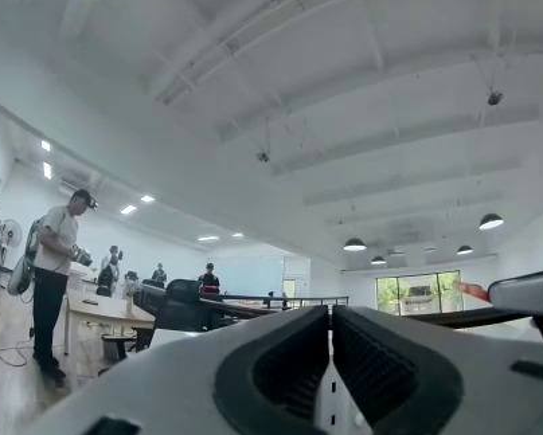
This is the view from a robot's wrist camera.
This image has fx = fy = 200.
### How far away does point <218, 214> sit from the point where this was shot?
357 centimeters.

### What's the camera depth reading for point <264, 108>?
290 centimeters.

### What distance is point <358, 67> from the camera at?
196 centimeters.

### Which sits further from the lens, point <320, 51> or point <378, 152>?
Point <378, 152>.

